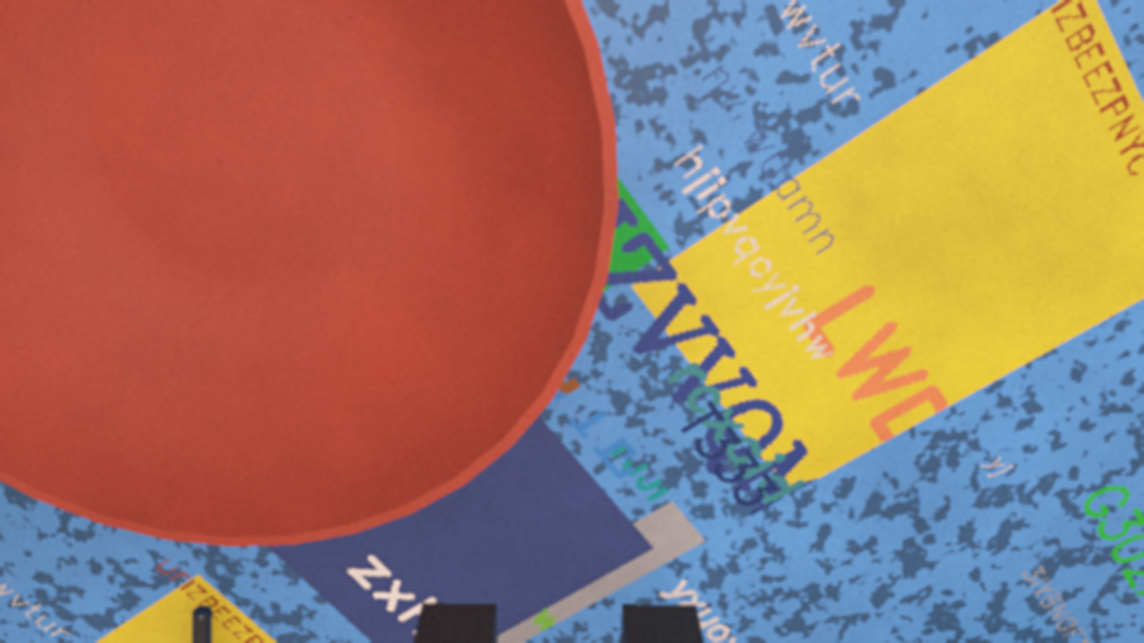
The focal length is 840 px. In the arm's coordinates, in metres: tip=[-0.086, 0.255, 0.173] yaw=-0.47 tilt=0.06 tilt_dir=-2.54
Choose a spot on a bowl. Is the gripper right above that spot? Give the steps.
Bowl: at (290, 252)
Where the gripper would land: (571, 360)
Gap right in the picture ~ -0.079 m
Gap up in the picture ~ 0.009 m
Picture right, in the arm's axes = (cos(yaw), sin(yaw)) = (cos(-0.47), sin(-0.47)) = (0.892, -0.453)
Picture up, in the arm's axes = (-sin(yaw), cos(yaw)) = (0.453, 0.892)
Move = gap right * picture right + gap up * picture up = -0.079 * (0.892, -0.453) + 0.009 * (0.453, 0.892) = (-0.066, 0.044) m
Goal = tip + move = (-0.086, 0.255) + (-0.066, 0.044) = (-0.152, 0.299) m
Length of the move = sqrt((-0.066)**2 + 0.044**2) = 0.079 m
Lined up (within 0.02 m)? 0.079 >= 0.02, so no
